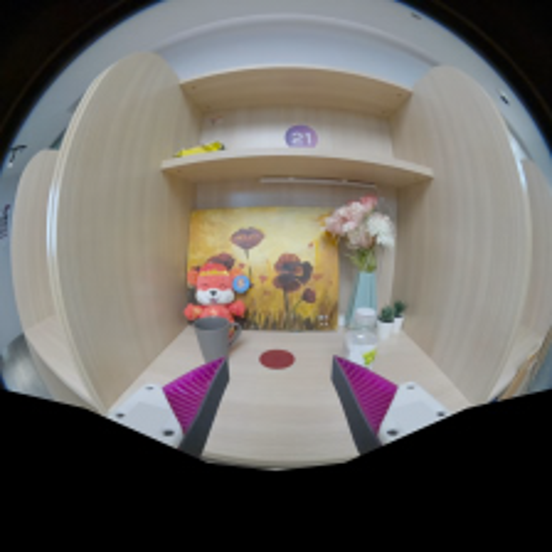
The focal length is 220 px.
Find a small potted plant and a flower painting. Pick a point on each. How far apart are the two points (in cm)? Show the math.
Small potted plant: at (385, 319), depth ≈ 60.3 cm
Flower painting: at (289, 262), depth ≈ 67.6 cm
Difference in the image plane ≈ 34.8 cm
Depth difference = 67.6 − 60.3 = 7.3 cm
Total distance = √(difference in the image plane² + depth difference²) = √(34.8² + 7.3²) = 35.6 cm
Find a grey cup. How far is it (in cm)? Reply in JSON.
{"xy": [213, 331], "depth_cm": 45.3}
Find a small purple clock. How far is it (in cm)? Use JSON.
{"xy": [299, 134], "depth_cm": 62.5}
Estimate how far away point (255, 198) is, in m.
0.714
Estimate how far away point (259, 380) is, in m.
0.436
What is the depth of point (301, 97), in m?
0.564
